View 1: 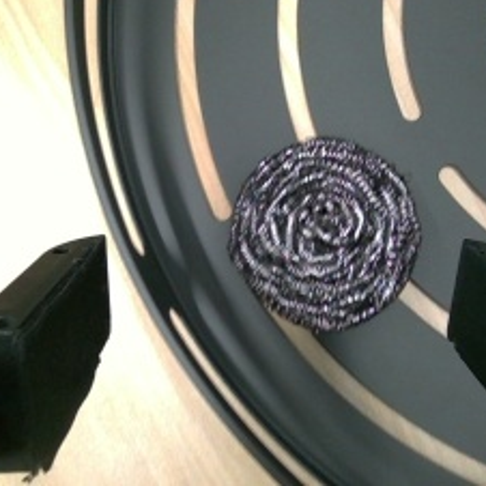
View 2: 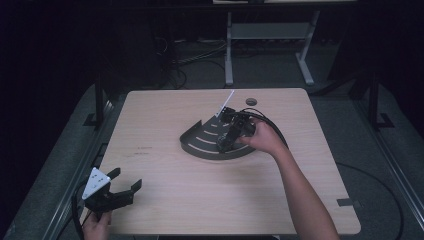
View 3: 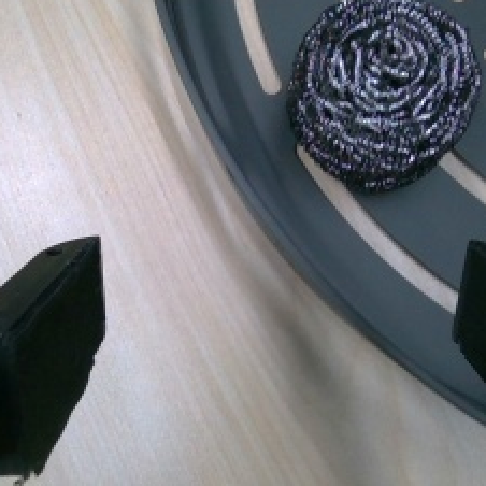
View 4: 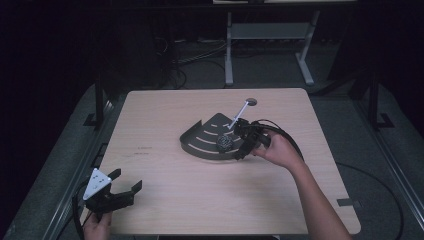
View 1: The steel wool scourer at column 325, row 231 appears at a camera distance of 135 millimeters.
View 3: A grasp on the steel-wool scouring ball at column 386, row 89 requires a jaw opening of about 57 millimeters.
